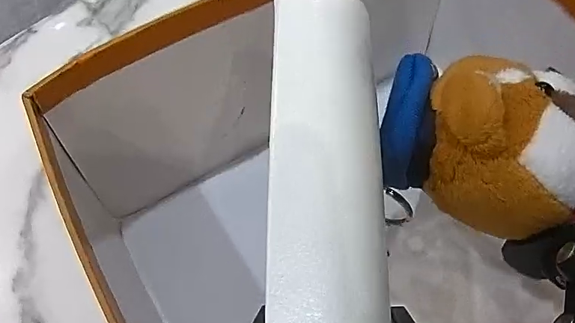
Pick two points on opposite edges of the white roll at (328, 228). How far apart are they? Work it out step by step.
Actual span ≈ 2.5 cm
Opposite edges: (267, 230), (383, 227)
Span in pixels = √((383 − 267)² + (230 − 227)²) = 116 px
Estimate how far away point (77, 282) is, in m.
0.219
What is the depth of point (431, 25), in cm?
27.2
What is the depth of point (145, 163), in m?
0.228
